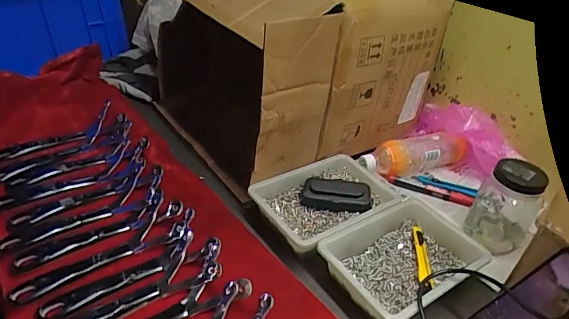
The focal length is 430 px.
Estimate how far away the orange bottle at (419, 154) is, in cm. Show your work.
Endpoints: (359, 164), (467, 146)
Actual span ≈ 20.4 cm
Span in pixels = √((467 − 359)² + (164 − 146)²) = 109 px
Depth = focal length × actual span / span in pixels = 430 × 20.4 / 109 = 80.5 cm
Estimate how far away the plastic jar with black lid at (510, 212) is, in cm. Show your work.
Endpoints: (530, 162), (487, 249)
Actual span ≈ 14.4 cm
Span in pixels = √((530 − 487)² + (249 − 162)²) = 97 px
Depth = focal length × actual span / span in pixels = 430 × 14.4 / 97 = 63.8 cm
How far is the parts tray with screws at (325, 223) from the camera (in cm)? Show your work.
Endpoints: (278, 231), (379, 176)
Actual span ≈ 18.2 cm
Span in pixels = √((379 − 278)² + (231 − 176)²) = 115 px
Depth = focal length × actual span / span in pixels = 430 × 18.2 / 115 = 68.1 cm
